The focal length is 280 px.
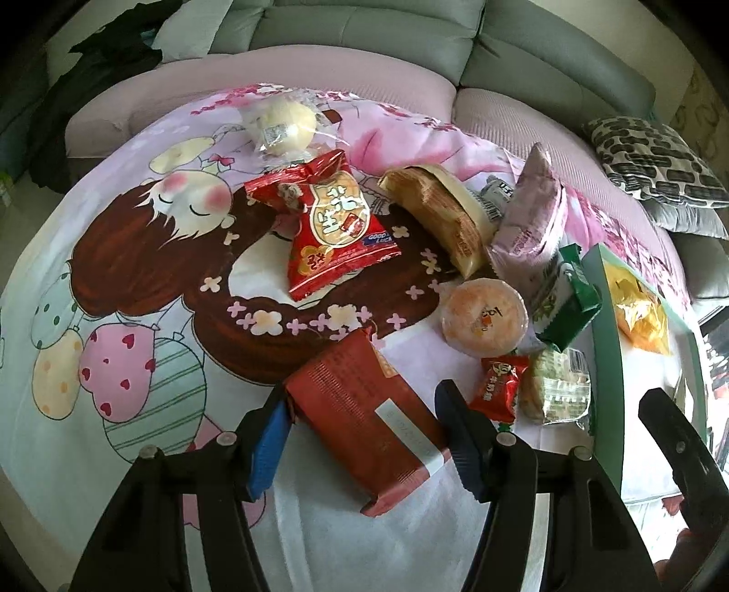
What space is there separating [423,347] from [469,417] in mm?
67

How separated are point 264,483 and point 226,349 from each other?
7.9 cm

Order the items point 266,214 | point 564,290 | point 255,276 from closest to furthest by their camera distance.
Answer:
point 564,290 < point 255,276 < point 266,214

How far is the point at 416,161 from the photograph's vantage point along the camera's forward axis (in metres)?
0.237

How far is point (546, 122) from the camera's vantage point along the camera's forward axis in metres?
0.484

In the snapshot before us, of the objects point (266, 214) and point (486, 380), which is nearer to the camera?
point (486, 380)

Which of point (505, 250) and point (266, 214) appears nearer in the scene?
point (505, 250)

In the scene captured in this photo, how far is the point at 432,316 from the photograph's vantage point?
0.525ft

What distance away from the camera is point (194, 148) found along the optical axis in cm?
19.4

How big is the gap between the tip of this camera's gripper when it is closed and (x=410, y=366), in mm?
29

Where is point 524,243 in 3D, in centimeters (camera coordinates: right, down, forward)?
(9.2, -4.0, 13.8)

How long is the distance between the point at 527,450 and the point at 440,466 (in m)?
0.040

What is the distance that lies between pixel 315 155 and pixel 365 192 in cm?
5.8

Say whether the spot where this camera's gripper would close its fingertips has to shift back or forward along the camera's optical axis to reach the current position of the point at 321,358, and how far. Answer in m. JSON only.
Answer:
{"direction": "back", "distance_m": 0.024}

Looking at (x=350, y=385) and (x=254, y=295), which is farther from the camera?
(x=254, y=295)

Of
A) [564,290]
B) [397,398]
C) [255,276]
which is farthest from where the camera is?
[255,276]

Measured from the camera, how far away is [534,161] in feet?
0.471

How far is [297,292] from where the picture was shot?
0.498ft

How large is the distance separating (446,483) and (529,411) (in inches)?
2.41

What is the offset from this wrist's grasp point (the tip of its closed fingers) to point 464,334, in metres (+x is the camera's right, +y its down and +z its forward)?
(0.056, -0.023, 0.017)

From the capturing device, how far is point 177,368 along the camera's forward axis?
119 mm

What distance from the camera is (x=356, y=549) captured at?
95 mm

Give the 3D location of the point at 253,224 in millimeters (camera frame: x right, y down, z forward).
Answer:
(-74, -60, 171)

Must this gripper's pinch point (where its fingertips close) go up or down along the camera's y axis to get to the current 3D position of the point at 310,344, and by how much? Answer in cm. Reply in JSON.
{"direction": "up", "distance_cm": 1.9}

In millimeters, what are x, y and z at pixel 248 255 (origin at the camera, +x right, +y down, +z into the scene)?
(-70, -36, 159)

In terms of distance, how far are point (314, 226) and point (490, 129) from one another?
438 millimetres

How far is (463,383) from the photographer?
14.4cm
